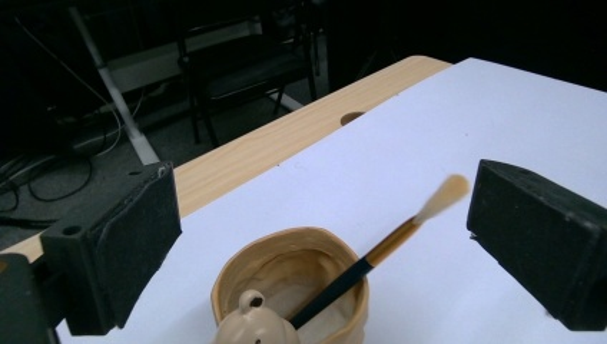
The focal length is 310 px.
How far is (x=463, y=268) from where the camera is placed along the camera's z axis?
0.766 feet

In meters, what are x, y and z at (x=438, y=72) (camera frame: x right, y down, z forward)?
(0.230, -0.169, 0.525)

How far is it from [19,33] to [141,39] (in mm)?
431

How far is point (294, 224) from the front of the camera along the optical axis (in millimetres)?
275

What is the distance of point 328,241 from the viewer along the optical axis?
17.2 cm

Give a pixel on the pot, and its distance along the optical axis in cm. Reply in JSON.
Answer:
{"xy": [287, 275], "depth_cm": 19.8}

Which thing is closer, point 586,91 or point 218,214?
point 218,214

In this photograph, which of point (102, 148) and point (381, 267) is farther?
point (102, 148)

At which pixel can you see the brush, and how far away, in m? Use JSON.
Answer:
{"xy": [380, 248], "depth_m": 0.146}

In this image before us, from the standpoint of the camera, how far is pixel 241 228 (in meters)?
0.275

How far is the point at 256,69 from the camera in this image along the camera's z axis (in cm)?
107.1

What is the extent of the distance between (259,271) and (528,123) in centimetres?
36.5

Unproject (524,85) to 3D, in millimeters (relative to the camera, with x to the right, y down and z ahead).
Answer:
(313, -123, 435)

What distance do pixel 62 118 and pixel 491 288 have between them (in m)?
1.802

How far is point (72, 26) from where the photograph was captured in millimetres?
1270

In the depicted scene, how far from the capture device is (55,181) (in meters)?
1.363

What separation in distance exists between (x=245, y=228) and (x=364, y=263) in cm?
15.1

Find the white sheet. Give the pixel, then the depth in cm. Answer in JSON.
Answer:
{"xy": [457, 129], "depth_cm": 36.5}

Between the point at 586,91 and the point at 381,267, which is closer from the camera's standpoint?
the point at 381,267

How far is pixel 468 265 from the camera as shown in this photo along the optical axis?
0.772ft
